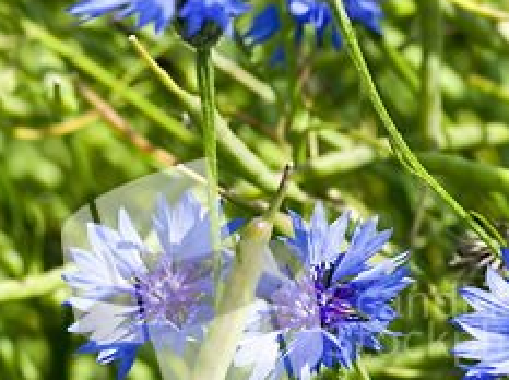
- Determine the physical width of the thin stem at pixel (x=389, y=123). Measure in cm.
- Around 0.2 centimeters across.
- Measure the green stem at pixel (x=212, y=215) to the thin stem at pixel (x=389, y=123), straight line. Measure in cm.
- I get 3.7 centimeters.
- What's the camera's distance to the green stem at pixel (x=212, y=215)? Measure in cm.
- Its depth is about 20.1 centimeters.
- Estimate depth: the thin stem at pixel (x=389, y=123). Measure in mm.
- Estimated at 215 millimeters.
